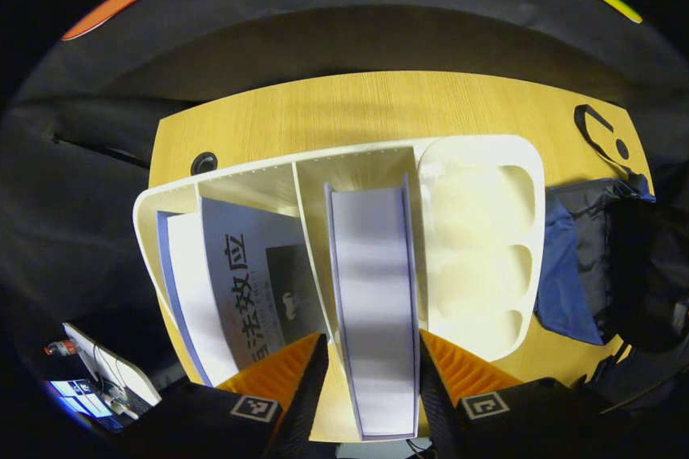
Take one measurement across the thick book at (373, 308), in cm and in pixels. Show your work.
Actual size ≈ 3.9 cm
Edges: (337, 312), (416, 305)
Size in the image = sqrt((416 - 337)^2 + (312 - 305)^2) = 79 px
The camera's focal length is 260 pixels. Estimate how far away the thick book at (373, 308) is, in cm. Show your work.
Depth = focal length * actual size / size in the image = 260 * 3.9 / 79 = 12.8 cm
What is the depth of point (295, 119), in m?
0.31
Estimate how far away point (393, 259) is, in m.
0.12
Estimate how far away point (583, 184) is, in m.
0.31
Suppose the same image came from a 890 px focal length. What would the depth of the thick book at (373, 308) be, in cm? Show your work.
Depth = focal length * actual size / size in the image = 890 * 3.9 / 79 = 43.9 cm
